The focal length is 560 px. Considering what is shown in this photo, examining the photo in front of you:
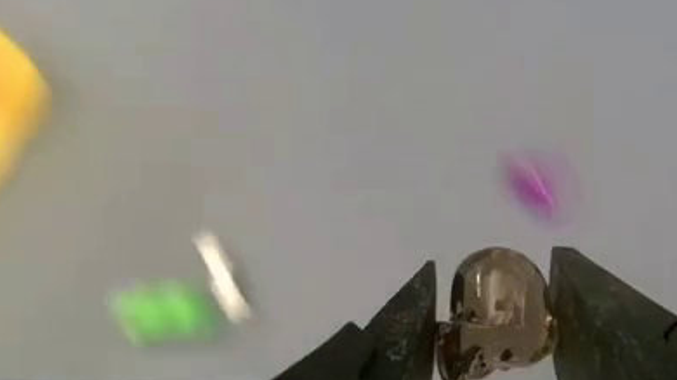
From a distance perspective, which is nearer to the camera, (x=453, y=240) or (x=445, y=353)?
(x=445, y=353)

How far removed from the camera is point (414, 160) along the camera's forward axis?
0.22m

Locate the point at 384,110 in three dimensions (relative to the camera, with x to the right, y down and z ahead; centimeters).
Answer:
(2.0, -3.4, 23.6)

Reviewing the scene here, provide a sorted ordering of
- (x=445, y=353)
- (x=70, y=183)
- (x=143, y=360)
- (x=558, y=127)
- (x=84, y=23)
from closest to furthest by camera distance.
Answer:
(x=445, y=353) → (x=558, y=127) → (x=143, y=360) → (x=70, y=183) → (x=84, y=23)

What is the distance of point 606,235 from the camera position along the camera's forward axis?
189mm

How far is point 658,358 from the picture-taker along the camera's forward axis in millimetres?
60

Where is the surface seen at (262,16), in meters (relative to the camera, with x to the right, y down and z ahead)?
(-0.035, -0.083, 0.274)

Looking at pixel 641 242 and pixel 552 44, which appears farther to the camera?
pixel 552 44

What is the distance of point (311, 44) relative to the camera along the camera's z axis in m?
0.26

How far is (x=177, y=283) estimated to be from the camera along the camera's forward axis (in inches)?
9.31

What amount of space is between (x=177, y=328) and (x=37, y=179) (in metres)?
0.11

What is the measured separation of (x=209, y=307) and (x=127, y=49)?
5.63 inches

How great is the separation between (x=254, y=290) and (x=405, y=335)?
0.527 ft

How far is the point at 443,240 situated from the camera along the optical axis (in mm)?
208

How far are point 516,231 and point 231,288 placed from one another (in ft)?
0.36

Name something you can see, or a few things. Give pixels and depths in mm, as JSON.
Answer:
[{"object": "beige trinket", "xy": [495, 316], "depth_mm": 88}]

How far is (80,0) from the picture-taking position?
1.039 ft

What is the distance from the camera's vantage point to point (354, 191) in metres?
0.23
